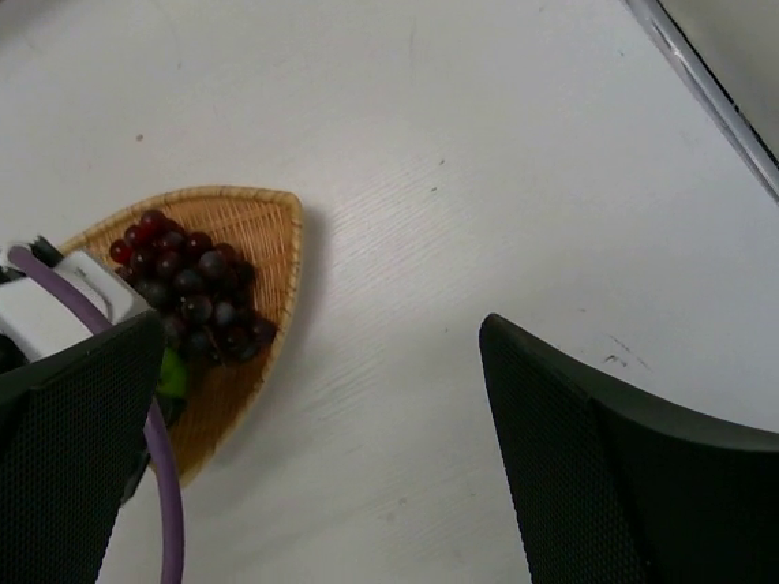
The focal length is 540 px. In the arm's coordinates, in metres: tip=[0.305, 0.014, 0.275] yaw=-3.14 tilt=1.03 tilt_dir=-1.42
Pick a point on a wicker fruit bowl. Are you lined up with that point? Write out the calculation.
Wicker fruit bowl: pixel (258, 221)
Where the gripper would land if lowered vertically: (420, 329)
Offset right in the picture ≈ -0.120 m
Offset up in the picture ≈ 0.081 m
Picture right, in the arm's axes = (cos(yaw), sin(yaw)) = (cos(-3.14), sin(-3.14)) = (-1.000, -0.002)
Picture up, in the arm's axes = (-sin(yaw), cos(yaw)) = (0.002, -1.000)
Move = offset right × picture right + offset up × picture up = -0.120 × (-1.000, -0.002) + 0.081 × (0.002, -1.000) = (0.120, -0.081) m
Target = tip + move = (0.305, 0.014) + (0.120, -0.081) = (0.425, -0.067) m
Length of the move = √(0.120² + (-0.081)²) = 0.145 m
Lined up (within 0.02 m)? 0.145 ≥ 0.02, so no
